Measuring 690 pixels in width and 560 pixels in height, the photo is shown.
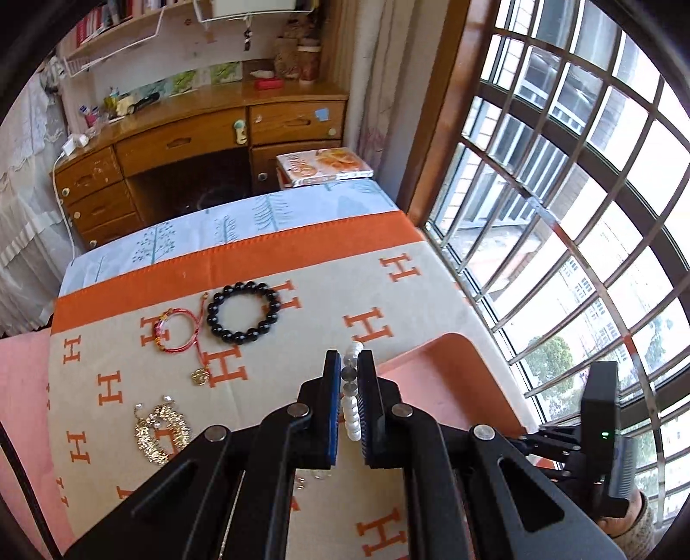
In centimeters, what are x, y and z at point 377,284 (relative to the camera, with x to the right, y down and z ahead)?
(4.6, -1.1, 35.5)

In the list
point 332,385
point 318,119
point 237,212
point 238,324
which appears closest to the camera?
point 332,385

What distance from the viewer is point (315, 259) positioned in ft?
1.204

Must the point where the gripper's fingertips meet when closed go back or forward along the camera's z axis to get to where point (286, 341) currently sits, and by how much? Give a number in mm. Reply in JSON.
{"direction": "forward", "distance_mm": 164}

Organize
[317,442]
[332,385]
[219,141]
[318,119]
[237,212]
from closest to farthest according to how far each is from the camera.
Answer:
[317,442] < [332,385] < [237,212] < [219,141] < [318,119]

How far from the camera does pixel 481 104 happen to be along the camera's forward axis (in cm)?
56.2

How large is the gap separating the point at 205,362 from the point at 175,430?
8.9cm

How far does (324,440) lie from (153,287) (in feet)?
1.203

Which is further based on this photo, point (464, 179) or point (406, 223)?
point (464, 179)

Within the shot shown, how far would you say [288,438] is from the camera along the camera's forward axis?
64mm

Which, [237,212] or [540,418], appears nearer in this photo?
[237,212]

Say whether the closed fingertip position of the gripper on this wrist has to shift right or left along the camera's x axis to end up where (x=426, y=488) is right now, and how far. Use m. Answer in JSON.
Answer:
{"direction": "right", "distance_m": 0.019}

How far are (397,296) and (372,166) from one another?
0.809 metres

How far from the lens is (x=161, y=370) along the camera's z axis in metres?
0.251

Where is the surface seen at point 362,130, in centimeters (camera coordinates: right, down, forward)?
(7.2, -59.9, 84.9)

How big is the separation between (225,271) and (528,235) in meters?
0.671

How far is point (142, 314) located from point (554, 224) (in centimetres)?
79.7

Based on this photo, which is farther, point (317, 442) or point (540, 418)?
point (540, 418)

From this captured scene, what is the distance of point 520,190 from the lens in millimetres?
517

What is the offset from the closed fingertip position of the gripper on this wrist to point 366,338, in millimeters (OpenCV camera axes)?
(27, 19, 178)

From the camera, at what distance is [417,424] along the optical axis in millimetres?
69

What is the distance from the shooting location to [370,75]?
0.664 metres

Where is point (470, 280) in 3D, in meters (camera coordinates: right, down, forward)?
(0.433, -0.042, 0.831)

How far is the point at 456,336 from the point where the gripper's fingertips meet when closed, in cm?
18.9

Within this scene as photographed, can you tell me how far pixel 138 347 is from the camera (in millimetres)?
259

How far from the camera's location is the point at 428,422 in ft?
0.224

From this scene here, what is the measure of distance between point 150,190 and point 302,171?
0.708 metres
